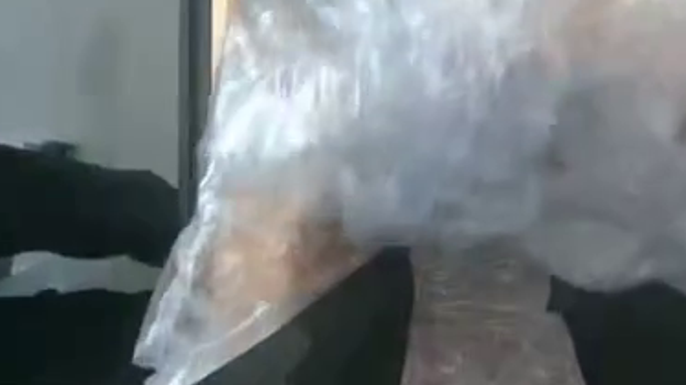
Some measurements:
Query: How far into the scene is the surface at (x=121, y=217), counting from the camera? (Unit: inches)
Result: Looks like 42.8in.
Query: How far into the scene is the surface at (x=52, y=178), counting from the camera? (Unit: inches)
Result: Looks like 39.7in.
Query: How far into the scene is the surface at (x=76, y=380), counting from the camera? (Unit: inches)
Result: Looks like 35.3in.
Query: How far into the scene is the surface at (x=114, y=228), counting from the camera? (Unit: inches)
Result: Looks like 42.6in.
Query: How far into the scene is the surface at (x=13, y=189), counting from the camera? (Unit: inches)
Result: Looks like 37.4in.
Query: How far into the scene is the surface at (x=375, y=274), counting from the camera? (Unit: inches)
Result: Looks like 3.5in.
